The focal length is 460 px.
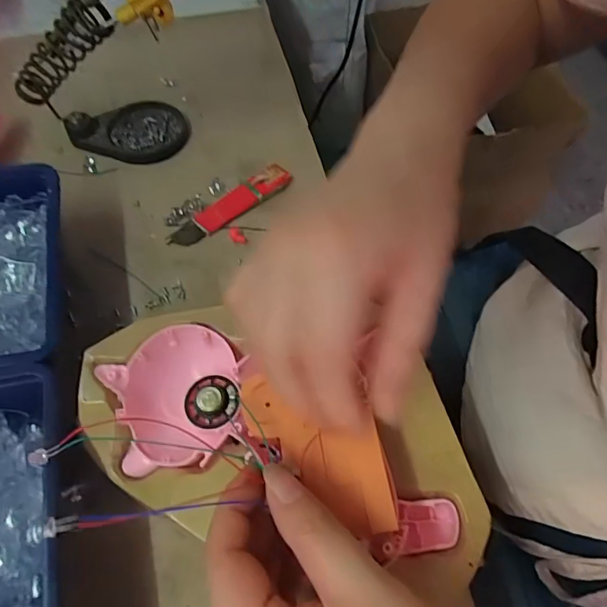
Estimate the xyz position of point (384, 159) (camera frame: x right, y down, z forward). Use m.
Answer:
(0.031, -0.055, 0.175)

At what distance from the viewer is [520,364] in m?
0.307

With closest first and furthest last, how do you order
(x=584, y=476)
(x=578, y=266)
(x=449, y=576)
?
(x=449, y=576)
(x=584, y=476)
(x=578, y=266)

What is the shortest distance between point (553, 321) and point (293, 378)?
0.214 metres

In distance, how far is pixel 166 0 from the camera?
300 mm

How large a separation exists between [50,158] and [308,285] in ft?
1.078

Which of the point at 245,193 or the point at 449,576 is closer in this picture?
the point at 449,576

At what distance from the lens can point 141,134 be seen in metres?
0.382

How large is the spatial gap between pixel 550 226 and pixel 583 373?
988mm

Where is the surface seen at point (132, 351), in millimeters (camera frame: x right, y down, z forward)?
(-91, 26, 245)

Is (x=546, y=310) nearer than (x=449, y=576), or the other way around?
(x=449, y=576)

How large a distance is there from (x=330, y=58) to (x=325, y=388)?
0.771 metres

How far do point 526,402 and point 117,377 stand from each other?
0.802 feet

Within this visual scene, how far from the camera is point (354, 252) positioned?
6.00 inches

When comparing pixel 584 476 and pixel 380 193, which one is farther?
pixel 584 476

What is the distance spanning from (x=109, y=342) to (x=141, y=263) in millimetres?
95

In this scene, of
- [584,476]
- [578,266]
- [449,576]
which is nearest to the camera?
[449,576]

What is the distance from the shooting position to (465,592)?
8.08 inches

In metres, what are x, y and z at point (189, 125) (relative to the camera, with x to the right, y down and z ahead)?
(-0.098, -0.153, 0.394)

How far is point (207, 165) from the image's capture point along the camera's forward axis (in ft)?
1.274

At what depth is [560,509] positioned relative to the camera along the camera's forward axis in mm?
261

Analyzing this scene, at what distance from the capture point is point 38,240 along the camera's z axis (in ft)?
0.955

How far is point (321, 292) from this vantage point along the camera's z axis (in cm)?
15.2
